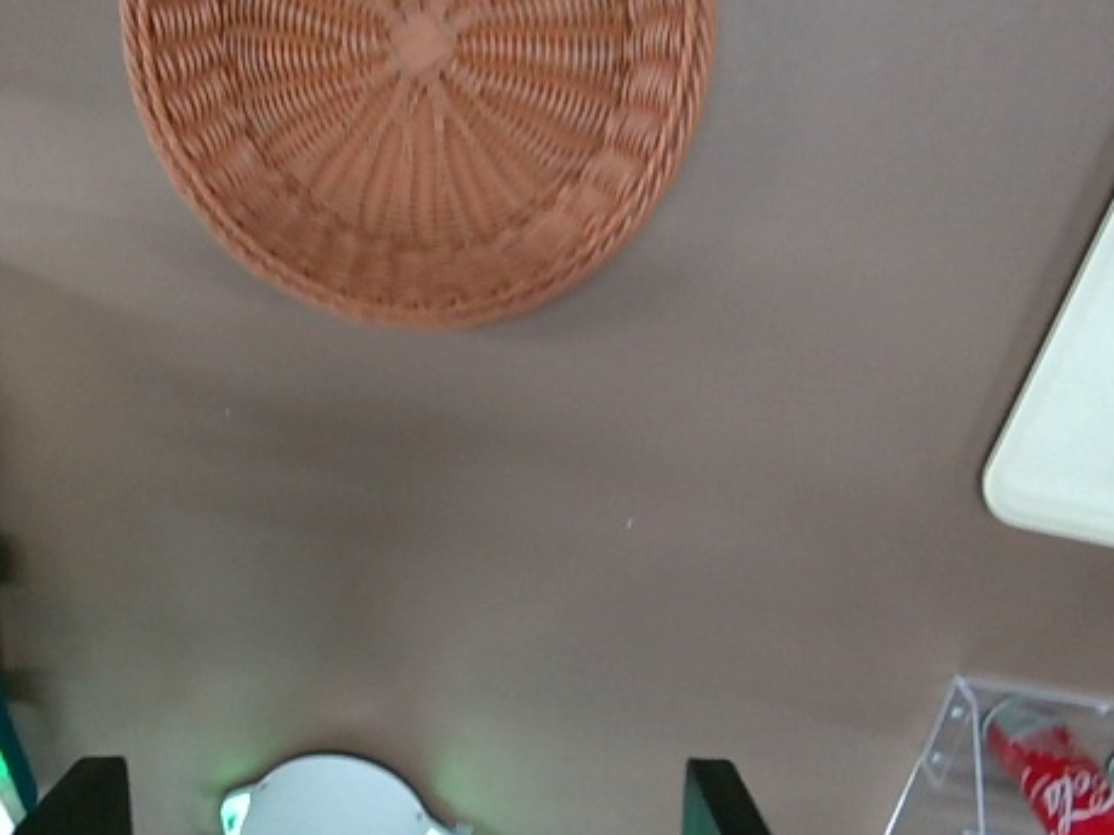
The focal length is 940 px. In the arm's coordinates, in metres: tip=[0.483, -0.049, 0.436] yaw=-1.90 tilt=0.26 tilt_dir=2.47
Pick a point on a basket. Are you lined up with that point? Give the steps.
Basket: pixel (418, 81)
Where the gripper would land: (520, 285)
Offset right in the image ~ -0.059 m
Offset up in the image ~ 0.104 m
Image right, in the arm's axes = (cos(yaw), sin(yaw)) = (cos(-1.90), sin(-1.90)) = (-0.323, -0.946)
Image up, in the arm's axes = (-sin(yaw), cos(yaw)) = (0.946, -0.323)
Move = offset right * image right + offset up * image up = -0.059 * (-0.323, -0.946) + 0.104 * (0.946, -0.323) = (0.117, 0.022) m
Goal = tip + move = (0.483, -0.049) + (0.117, 0.022) = (0.600, -0.027) m
Length of the move = sqrt(0.117**2 + 0.022**2) = 0.119 m
Lined up (within 0.02 m)? 0.119 >= 0.02, so no
